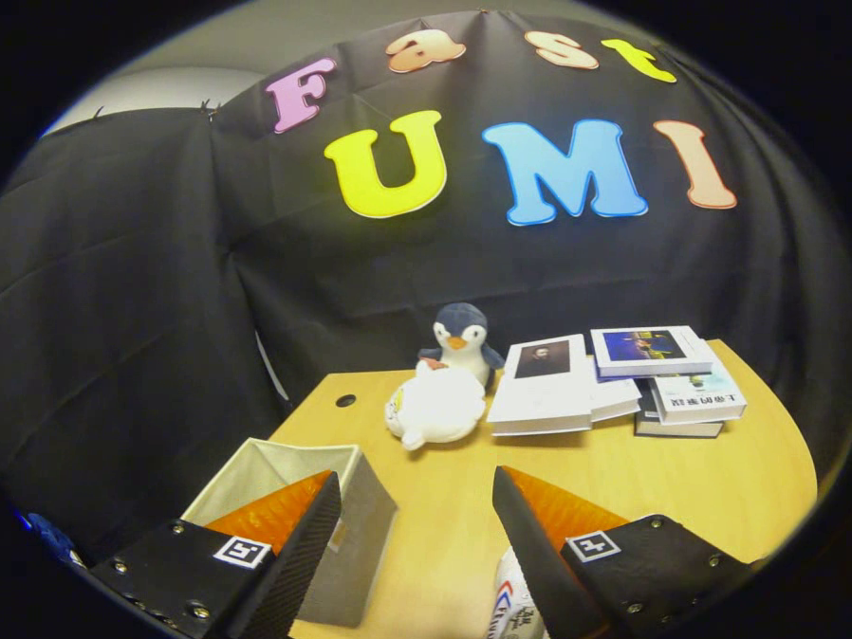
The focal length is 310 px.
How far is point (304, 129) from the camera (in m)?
0.650
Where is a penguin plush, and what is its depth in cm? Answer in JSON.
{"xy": [458, 325], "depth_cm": 57.4}
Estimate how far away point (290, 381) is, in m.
1.137
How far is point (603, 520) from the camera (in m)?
0.080
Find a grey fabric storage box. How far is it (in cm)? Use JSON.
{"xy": [265, 465], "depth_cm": 39.4}
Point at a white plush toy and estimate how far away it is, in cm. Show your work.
Position in the image: (437, 404)
Endpoints: (385, 417), (484, 394)
Apparent size = sqrt((484 - 385)^2 + (417 - 394)^2) = 102 px
Real size ≈ 18.2 cm
Distance from the camera = focal length * real size / apparent size = 310 * 18.2 / 102 = 55.3 cm
